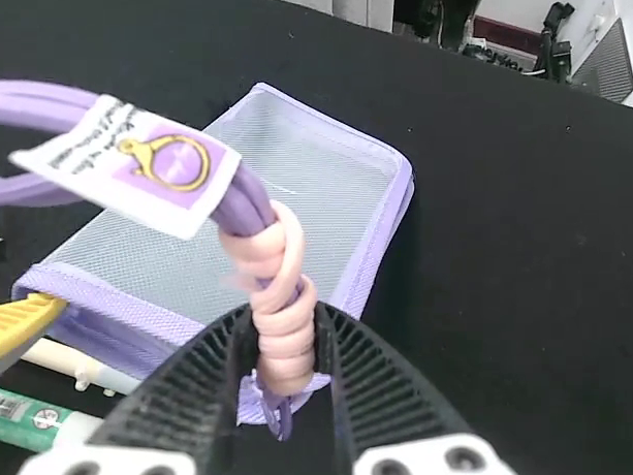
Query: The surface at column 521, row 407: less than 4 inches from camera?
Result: No
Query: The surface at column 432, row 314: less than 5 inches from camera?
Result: No
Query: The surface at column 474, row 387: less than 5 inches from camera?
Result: No
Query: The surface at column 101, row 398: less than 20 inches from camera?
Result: Yes
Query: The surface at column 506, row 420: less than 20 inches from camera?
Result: Yes
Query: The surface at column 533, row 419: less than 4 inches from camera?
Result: No
